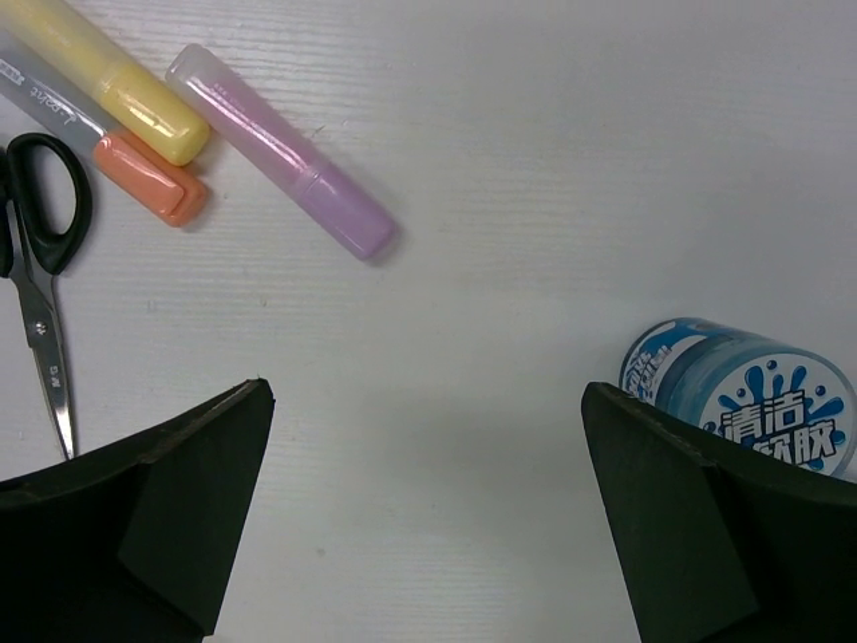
Q: Tell me if the pink highlighter at (201, 77) is wider than 10 mm.
A) Yes B) No
A: A)
Q: depth check: the round blue-labelled bottle vs the pink highlighter at (201, 77), which is farther
A) the round blue-labelled bottle B) the pink highlighter
A: B)
Q: Need the pink highlighter at (201, 77)'s length.
A) 119 mm B) 256 mm
A: A)
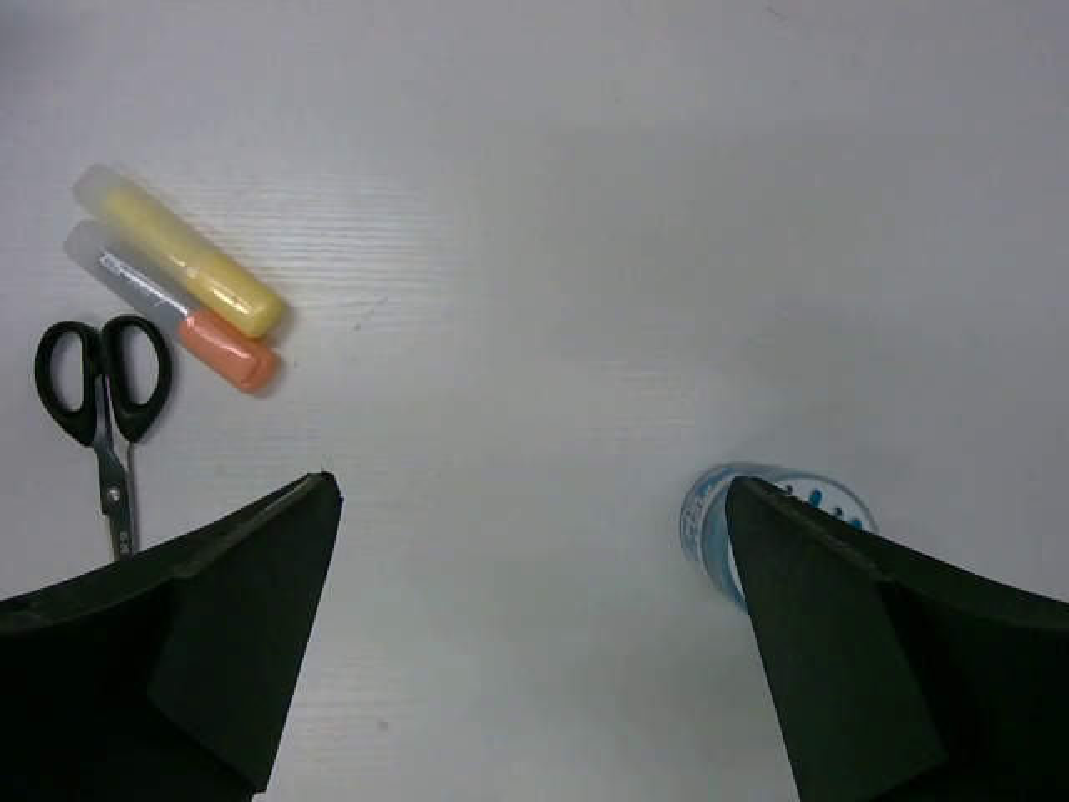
Q: Tell me if the yellow highlighter is wider than 47 mm.
A) No B) Yes
A: A)
